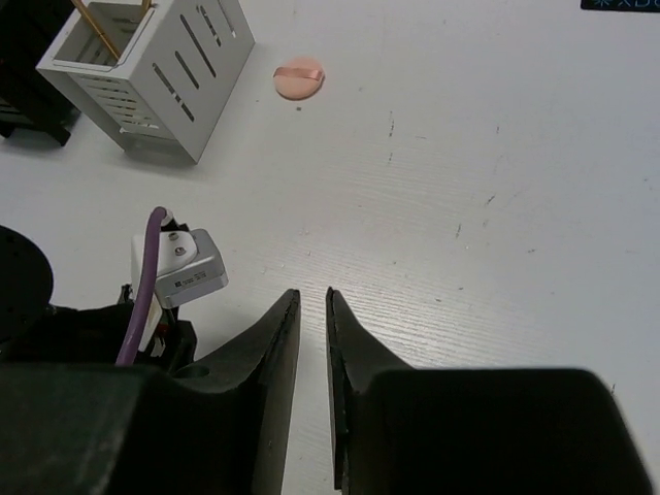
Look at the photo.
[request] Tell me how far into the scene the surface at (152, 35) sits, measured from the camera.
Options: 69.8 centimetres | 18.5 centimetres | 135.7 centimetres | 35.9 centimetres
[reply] 35.9 centimetres
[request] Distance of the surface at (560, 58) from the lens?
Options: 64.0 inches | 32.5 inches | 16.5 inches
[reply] 16.5 inches
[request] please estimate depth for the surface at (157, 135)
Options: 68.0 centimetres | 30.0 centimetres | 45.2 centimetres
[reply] 45.2 centimetres
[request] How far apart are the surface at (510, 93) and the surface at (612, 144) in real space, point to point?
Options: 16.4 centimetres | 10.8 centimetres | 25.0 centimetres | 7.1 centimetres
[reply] 10.8 centimetres
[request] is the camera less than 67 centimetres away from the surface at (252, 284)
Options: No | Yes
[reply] Yes
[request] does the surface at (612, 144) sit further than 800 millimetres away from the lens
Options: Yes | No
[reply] No
